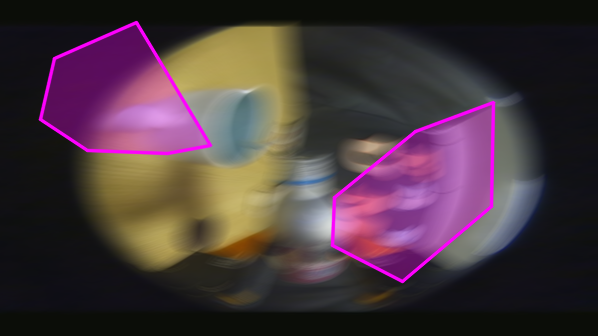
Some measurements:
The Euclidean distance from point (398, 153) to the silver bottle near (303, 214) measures 801mm.
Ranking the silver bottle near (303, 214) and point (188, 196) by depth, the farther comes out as point (188, 196).
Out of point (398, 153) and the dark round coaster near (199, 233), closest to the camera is the dark round coaster near (199, 233).
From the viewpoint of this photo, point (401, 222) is 646mm away.
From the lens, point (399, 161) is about 687mm away.
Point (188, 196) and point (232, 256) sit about 169mm from each other.
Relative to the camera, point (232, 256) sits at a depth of 72mm.
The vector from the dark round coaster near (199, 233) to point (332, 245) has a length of 251mm.
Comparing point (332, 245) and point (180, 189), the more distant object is point (180, 189).
